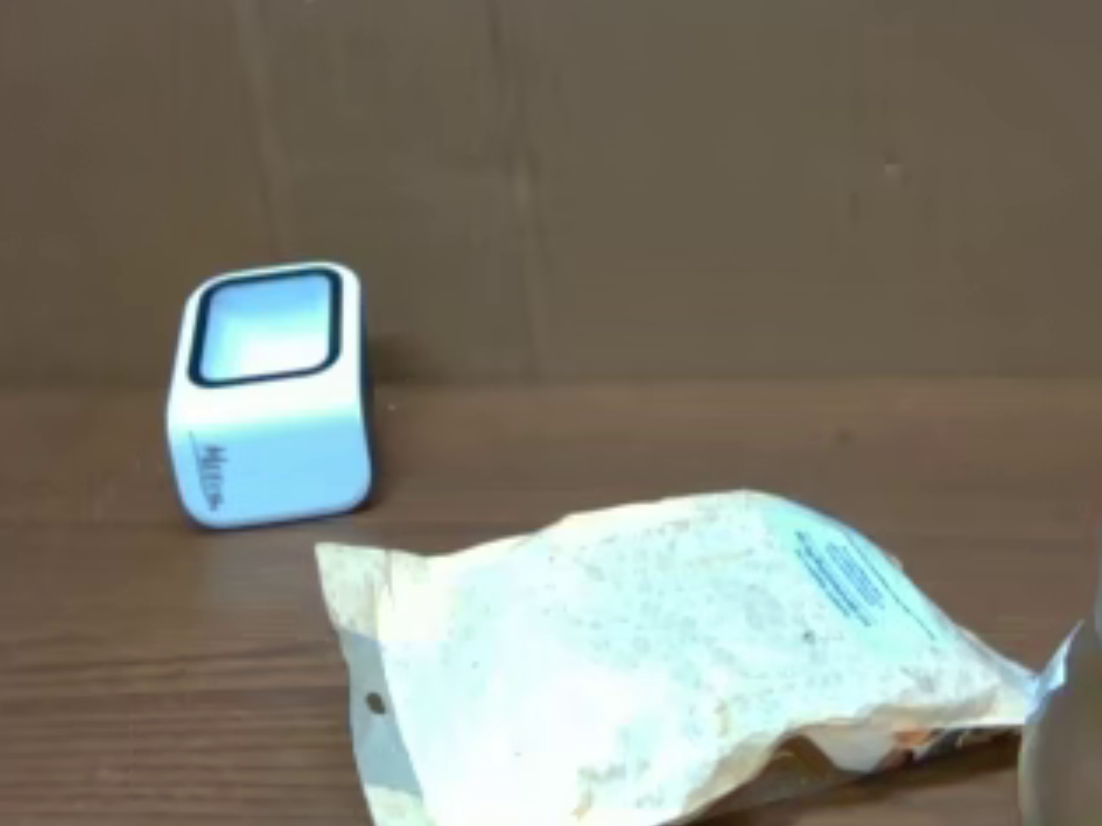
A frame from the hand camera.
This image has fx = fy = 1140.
* **the packet located at (690, 638) distance from viewpoint (centimetres):** 34.9
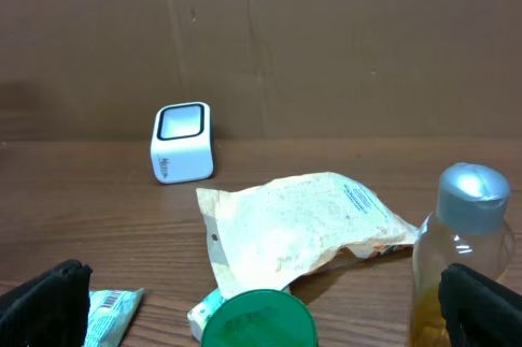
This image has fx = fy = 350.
* **the packet located at (284, 223) distance from viewpoint (centimetres):** 34.0
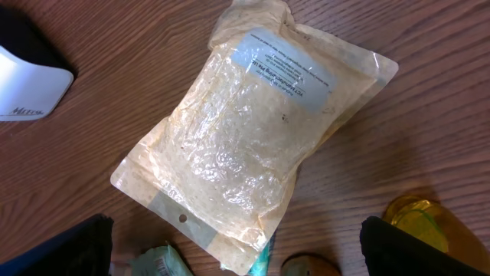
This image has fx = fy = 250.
* **the packet distance from viewpoint (centimetres):** 18.8
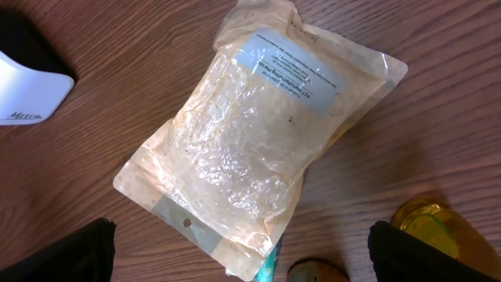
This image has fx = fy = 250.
* **the white label distance from viewpoint (centimetres):** 18.3
